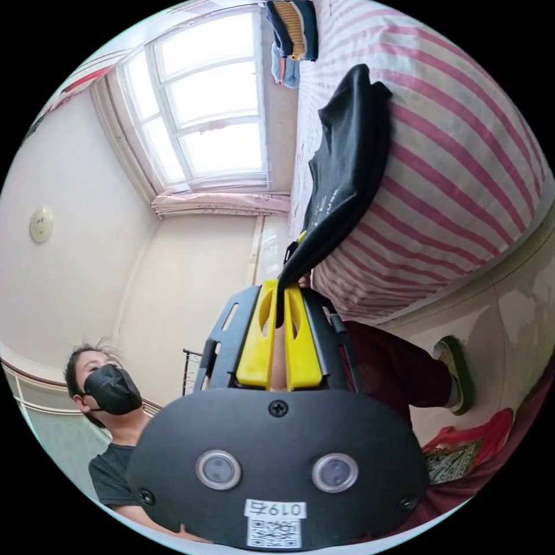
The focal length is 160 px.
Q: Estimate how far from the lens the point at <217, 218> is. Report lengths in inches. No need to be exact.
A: 121 inches
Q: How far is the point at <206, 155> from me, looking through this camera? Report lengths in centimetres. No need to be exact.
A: 228 centimetres
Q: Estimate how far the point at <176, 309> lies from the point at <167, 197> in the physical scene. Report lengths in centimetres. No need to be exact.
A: 235 centimetres
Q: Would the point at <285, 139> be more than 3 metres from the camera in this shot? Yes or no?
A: No
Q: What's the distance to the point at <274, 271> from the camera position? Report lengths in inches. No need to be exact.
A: 96 inches
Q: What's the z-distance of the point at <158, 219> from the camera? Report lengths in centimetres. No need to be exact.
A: 317 centimetres
